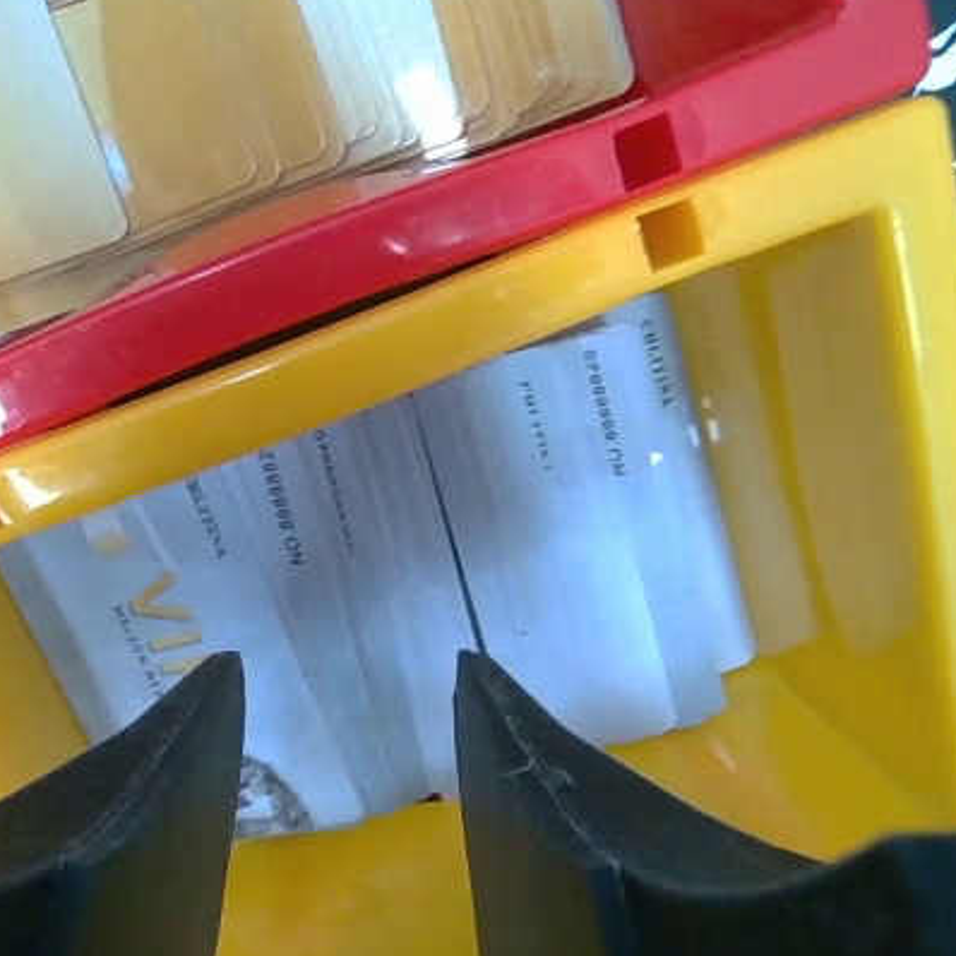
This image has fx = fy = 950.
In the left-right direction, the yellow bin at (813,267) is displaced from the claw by 6.4 centimeters right.
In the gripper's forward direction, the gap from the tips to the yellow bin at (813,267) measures 3.2 centimeters.
